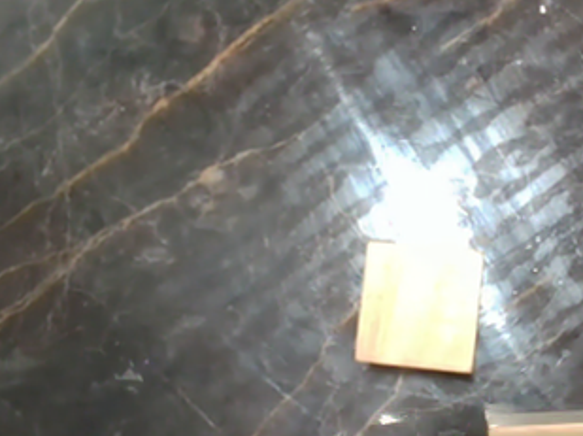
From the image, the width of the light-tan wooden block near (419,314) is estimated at 1.1 inches.
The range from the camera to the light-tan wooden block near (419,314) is 8.2 inches.
